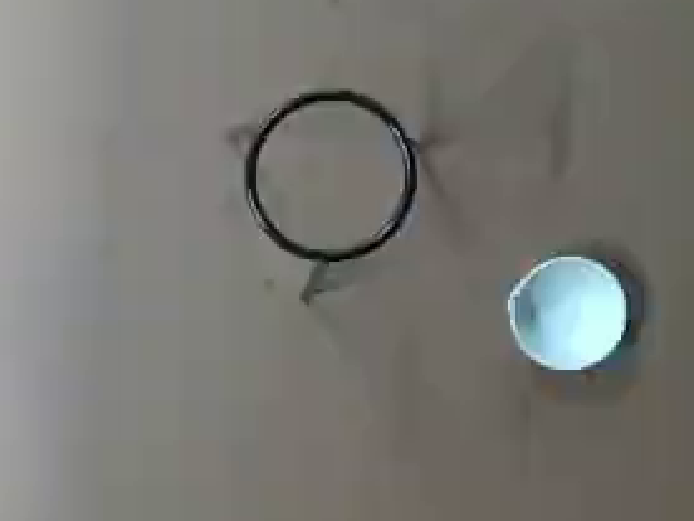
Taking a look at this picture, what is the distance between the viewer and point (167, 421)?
23.22 inches

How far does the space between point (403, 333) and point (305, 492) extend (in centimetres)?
11.5

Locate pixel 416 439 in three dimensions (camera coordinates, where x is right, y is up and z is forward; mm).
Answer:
(41, -110, 602)

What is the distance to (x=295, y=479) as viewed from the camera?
59.6cm

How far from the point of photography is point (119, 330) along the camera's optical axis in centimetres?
58.7

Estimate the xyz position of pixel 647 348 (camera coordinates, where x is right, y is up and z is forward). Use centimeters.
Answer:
(17.9, -5.4, 61.1)

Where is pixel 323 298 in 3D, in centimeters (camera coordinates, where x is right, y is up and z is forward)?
(-1.6, -2.4, 59.6)

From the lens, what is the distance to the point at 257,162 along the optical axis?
0.591 metres

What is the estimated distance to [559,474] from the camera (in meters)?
0.609

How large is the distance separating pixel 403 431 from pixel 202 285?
0.499ft

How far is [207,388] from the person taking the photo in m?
0.591

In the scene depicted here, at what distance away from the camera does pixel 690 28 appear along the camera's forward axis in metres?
0.608

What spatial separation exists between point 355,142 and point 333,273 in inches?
3.13

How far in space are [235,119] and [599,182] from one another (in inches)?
8.68

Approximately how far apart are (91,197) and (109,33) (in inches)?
3.88

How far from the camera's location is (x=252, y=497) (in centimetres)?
59.5

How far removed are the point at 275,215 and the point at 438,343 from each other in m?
0.126

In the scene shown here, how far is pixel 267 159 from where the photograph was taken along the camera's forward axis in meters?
0.591
